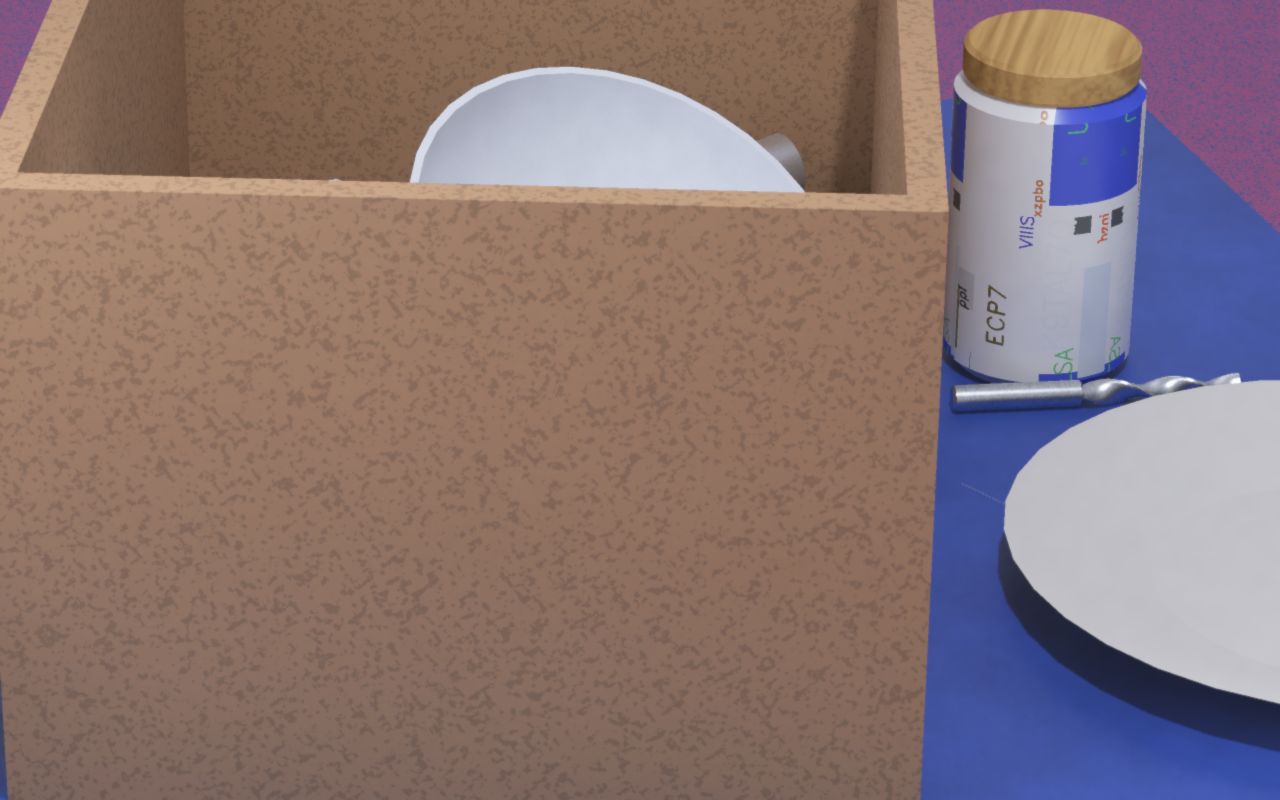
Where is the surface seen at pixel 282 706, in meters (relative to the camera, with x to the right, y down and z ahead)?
(-0.116, 0.100, 1.396)

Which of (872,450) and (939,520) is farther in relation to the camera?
(939,520)

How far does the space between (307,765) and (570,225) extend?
8.40 inches

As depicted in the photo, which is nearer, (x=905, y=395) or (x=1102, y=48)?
(x=905, y=395)

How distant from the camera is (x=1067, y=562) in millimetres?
1540

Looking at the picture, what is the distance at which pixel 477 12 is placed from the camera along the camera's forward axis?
170.1 cm

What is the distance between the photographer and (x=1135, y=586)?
1.543 metres

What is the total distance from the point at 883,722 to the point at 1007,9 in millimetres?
3284

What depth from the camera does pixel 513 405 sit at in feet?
4.411

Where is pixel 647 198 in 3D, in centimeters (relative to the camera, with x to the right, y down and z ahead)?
(0.2, -6.2, 131.7)

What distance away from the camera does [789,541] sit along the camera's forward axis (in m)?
1.362

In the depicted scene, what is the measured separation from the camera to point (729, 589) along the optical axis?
137.1 cm

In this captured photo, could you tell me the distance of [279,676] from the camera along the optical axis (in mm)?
1391

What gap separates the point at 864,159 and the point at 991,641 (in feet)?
0.905

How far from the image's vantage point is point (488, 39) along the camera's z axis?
1.706 m

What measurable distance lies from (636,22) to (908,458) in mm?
400
